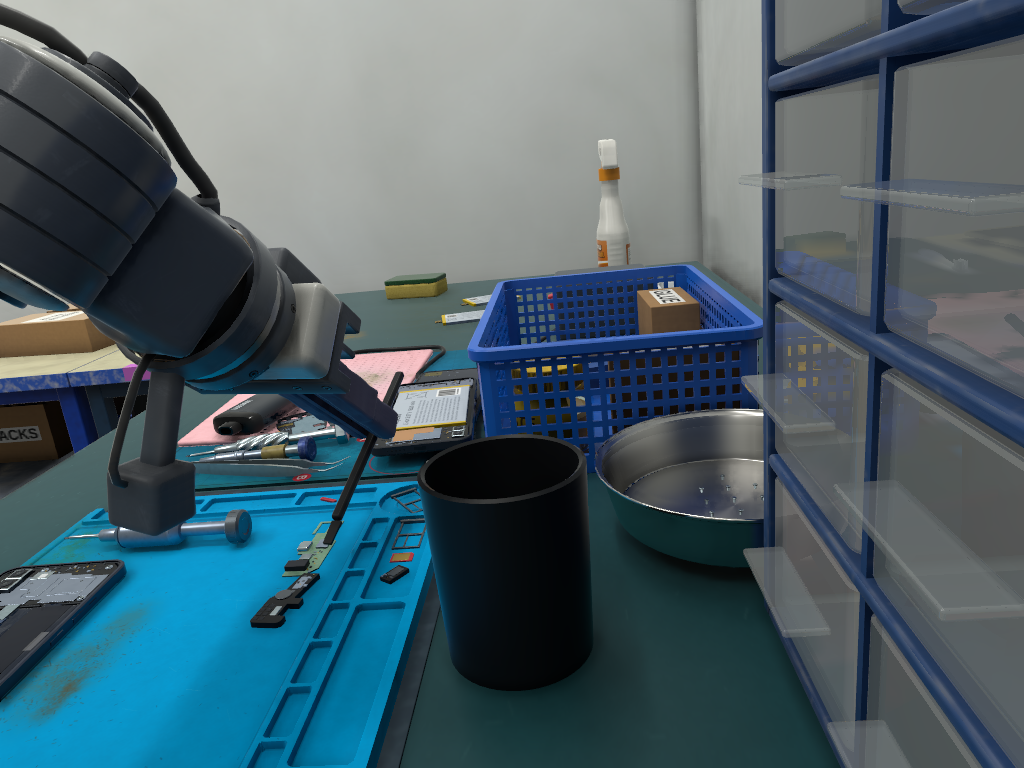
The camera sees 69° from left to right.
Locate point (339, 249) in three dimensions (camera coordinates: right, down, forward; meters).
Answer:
(-0.333, -0.260, 1.435)

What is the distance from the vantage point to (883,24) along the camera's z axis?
0.579ft

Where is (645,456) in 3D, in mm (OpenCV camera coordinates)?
(82, 45, 459)

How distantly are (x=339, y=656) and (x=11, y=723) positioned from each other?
133 millimetres

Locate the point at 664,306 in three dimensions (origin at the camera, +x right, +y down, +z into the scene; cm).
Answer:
(13.1, -6.6, 63.8)

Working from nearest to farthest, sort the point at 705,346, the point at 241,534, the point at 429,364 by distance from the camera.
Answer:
1. the point at 241,534
2. the point at 705,346
3. the point at 429,364

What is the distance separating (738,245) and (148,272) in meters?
0.987

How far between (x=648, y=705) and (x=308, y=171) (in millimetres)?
1302

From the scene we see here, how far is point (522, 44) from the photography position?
131.2cm

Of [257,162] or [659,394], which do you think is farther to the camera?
[257,162]

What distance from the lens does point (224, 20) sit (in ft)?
4.356

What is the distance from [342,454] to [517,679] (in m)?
0.312

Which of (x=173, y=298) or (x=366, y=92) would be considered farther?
(x=366, y=92)

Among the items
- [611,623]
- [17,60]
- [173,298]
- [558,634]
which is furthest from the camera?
[611,623]

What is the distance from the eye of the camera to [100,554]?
0.446 metres

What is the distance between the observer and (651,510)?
1.172 feet

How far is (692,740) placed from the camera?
0.267m

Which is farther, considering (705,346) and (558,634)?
(705,346)

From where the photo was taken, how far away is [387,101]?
135.2 cm

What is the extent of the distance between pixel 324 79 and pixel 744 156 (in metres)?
0.769

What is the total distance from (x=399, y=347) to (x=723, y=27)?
2.255ft

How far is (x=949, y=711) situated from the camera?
16.7cm

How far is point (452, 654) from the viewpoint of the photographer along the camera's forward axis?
12.48 inches
